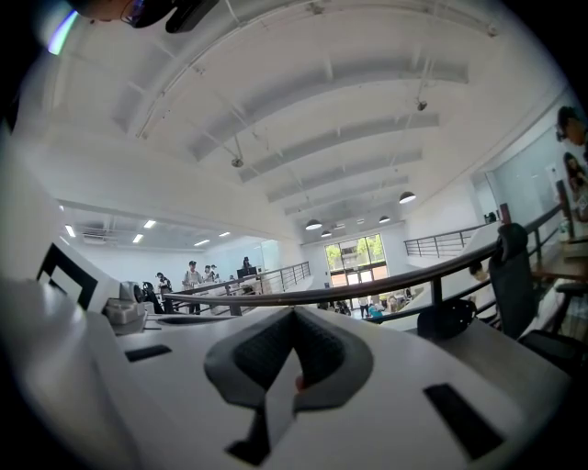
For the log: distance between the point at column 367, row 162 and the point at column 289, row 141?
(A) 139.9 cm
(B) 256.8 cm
B

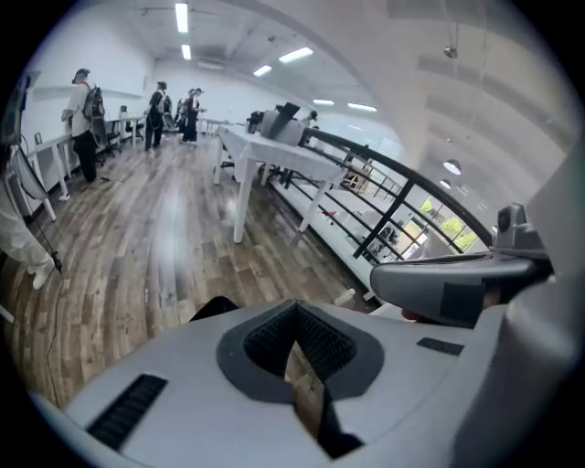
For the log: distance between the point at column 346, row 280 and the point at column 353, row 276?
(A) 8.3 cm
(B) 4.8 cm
A

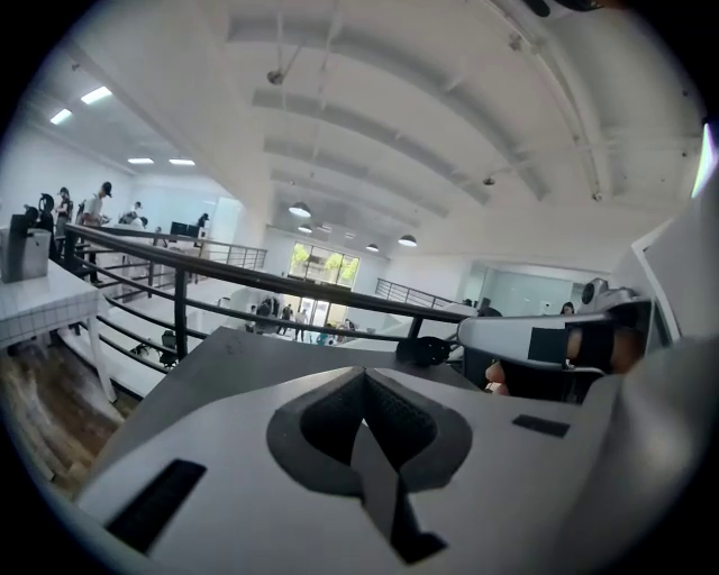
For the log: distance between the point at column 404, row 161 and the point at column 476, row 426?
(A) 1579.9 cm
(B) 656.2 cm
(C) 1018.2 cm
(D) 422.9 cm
D

